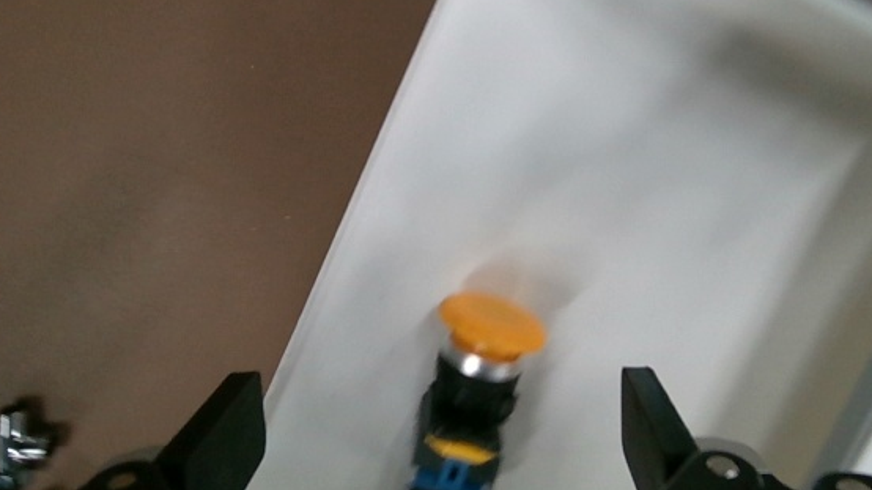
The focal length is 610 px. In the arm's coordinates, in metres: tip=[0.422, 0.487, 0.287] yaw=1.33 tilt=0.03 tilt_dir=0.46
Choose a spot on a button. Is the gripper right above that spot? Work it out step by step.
Button: at (493, 326)
Where the gripper would land: (450, 279)
Gap right in the picture ≈ 0.016 m
Gap up in the picture ≈ -0.015 m
Picture right, in the arm's axes = (cos(yaw), sin(yaw)) = (cos(1.33), sin(1.33)) = (0.238, 0.971)
Picture up, in the arm's axes = (-sin(yaw), cos(yaw)) = (-0.971, 0.238)
Move = gap right × picture right + gap up × picture up = 0.016 × (0.238, 0.971) + (-0.015) × (-0.971, 0.238) = (0.018, 0.012) m
Goal = tip + move = (0.422, 0.487) + (0.018, 0.012) = (0.440, 0.499) m
Distance to move = √(0.018² + 0.012²) = 0.022 m
Lined up (within 0.02 m)? 0.022 ≥ 0.02, so no
